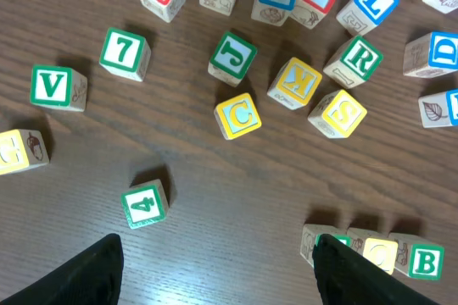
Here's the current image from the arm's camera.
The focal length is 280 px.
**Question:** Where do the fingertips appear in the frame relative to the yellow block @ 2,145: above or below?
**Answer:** below

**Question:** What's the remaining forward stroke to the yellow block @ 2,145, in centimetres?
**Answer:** 11.9 cm

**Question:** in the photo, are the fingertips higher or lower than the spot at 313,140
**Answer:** lower

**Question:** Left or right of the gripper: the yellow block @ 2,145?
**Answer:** left

